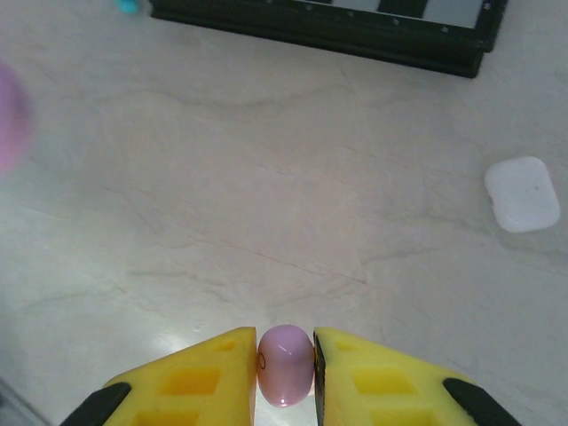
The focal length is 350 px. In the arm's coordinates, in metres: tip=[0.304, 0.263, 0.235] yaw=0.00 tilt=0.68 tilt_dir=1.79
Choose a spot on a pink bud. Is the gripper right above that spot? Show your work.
Pink bud: at (286, 359)
Where the gripper would land: (285, 345)
Gap right in the image ≈ 0.001 m
Gap up in the image ≈ -0.002 m
Image right, in the arm's axes = (cos(yaw), sin(yaw)) = (cos(0.00), sin(0.00)) = (1.000, 0.000)
Image up, in the arm's axes = (-sin(yaw), cos(yaw)) = (0.000, 1.000)
Move = gap right × image right + gap up × image up = 0.001 × (1.000, 0.000) + (-0.002) × (0.000, 1.000) = (0.001, -0.002) m
Target = tip + move = (0.304, 0.263) + (0.001, -0.002) = (0.305, 0.261) m
Distance to move = √(0.001² + (-0.002)²) = 0.002 m
Lined up (within 0.02 m)? 0.002 < 0.02, so yes
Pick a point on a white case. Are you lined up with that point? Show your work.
White case: at (524, 194)
Where the gripper would land: (285, 345)
Gap right in the image ≈ 0.156 m
Gap up in the image ≈ 0.083 m
Image right, in the arm's axes = (cos(yaw), sin(yaw)) = (cos(0.00), sin(0.00)) = (1.000, 0.000)
Image up, in the arm's axes = (-sin(yaw), cos(yaw)) = (0.000, 1.000)
Move = gap right × image right + gap up × image up = 0.156 × (1.000, 0.000) + 0.083 × (0.000, 1.000) = (0.156, 0.083) m
Target = tip + move = (0.304, 0.263) + (0.156, 0.083) = (0.460, 0.346) m
Distance to move = √(0.156² + 0.083²) = 0.177 m
Lined up (within 0.02 m)? 0.177 ≥ 0.02, so no
